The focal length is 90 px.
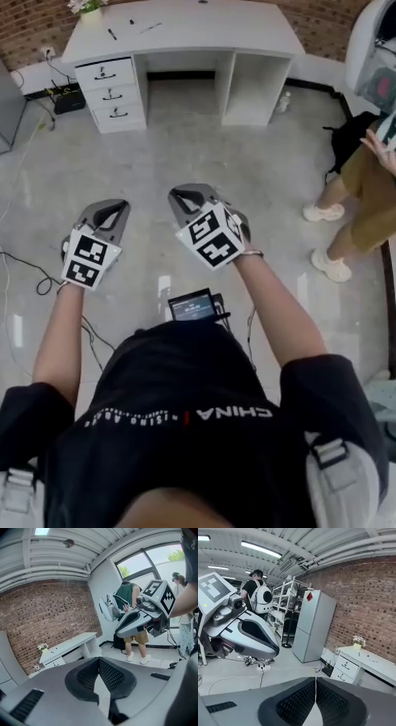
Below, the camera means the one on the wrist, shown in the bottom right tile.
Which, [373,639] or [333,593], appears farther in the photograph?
[333,593]

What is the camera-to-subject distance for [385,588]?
3.242ft

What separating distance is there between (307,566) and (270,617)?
3.08m

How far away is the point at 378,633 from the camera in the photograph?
1.07m

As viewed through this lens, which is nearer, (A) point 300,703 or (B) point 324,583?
(A) point 300,703

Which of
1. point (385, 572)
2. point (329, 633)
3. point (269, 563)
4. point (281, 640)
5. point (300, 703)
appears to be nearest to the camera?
point (300, 703)

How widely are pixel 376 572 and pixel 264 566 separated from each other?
5.17 metres

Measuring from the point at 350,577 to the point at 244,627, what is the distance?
223.0 cm

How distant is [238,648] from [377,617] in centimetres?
171.8

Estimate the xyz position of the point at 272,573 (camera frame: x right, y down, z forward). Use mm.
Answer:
(-1601, -3272, 5206)

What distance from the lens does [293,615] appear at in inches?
101.40

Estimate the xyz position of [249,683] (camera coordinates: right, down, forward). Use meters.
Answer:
(-0.707, 0.771, 1.118)

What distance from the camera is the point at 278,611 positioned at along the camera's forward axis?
139.68 inches

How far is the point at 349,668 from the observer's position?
916 millimetres

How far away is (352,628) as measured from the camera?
152.5 cm

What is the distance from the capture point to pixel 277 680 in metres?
1.30

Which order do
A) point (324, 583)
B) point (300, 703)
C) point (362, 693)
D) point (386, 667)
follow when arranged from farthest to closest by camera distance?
point (324, 583)
point (386, 667)
point (300, 703)
point (362, 693)

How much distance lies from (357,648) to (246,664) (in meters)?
1.89

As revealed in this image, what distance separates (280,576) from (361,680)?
20.591 feet

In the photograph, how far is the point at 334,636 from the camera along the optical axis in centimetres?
190.9

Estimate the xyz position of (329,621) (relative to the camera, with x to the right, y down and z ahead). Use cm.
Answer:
(74.2, -12.3, 194.5)

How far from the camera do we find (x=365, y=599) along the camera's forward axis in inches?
52.03

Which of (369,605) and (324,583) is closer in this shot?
(369,605)
